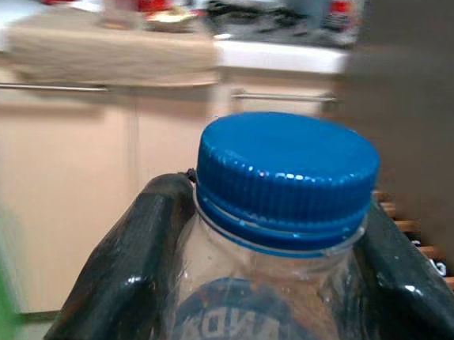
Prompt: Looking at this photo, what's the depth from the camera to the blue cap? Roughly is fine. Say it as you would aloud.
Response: Six centimetres.

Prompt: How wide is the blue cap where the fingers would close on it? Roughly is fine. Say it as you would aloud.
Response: Three centimetres.

